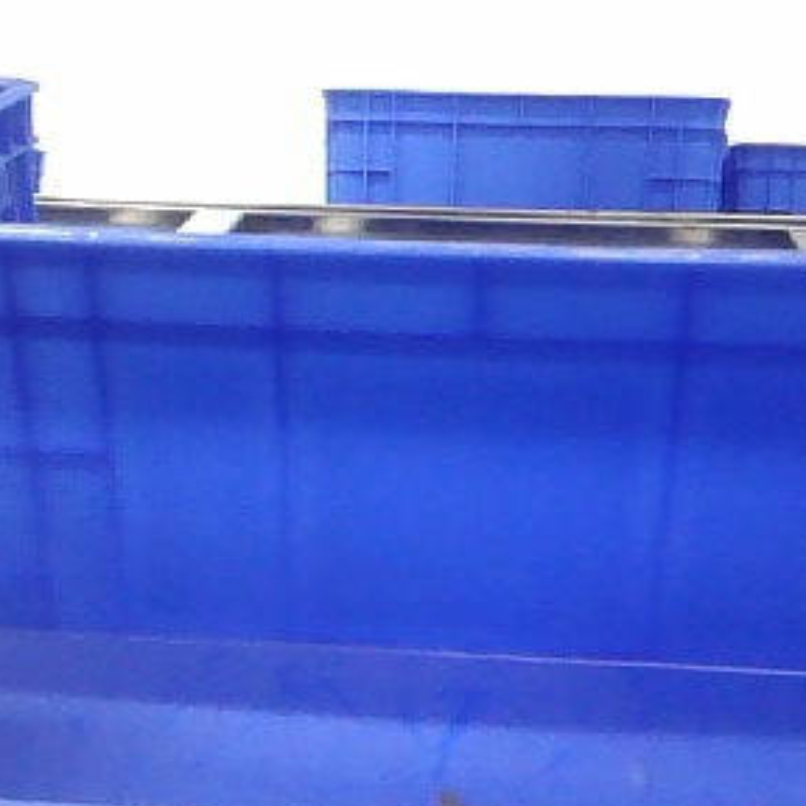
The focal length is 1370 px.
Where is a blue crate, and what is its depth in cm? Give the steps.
Pixel: (577, 152)
Edges: (327, 146), (722, 156)
Apparent size = sqrt((722 - 327)^2 + (156 - 146)^2) = 395 px
True size ≈ 42.2 cm
Distance from the camera = focal length * true size / apparent size = 1370 * 42.2 / 395 = 146.4 cm
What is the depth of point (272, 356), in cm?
48.2
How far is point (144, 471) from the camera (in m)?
0.506
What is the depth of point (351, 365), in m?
0.481
